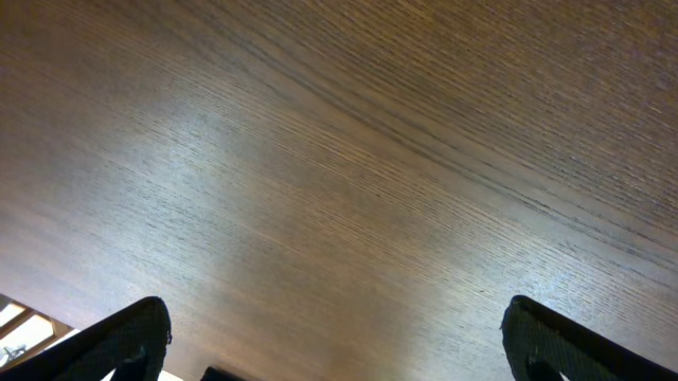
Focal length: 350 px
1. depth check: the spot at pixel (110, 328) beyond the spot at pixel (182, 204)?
no
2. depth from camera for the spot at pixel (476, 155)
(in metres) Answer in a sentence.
The depth of the spot at pixel (476, 155) is 0.176m.
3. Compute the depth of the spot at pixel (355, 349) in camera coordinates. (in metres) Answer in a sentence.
From the look of it, the spot at pixel (355, 349) is 0.290m from the camera.
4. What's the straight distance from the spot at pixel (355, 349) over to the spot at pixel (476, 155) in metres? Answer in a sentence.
distance from the spot at pixel (355, 349) to the spot at pixel (476, 155) is roughly 0.199m
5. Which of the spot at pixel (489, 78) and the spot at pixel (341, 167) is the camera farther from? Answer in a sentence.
As for the spot at pixel (489, 78) and the spot at pixel (341, 167), the farther away is the spot at pixel (341, 167).
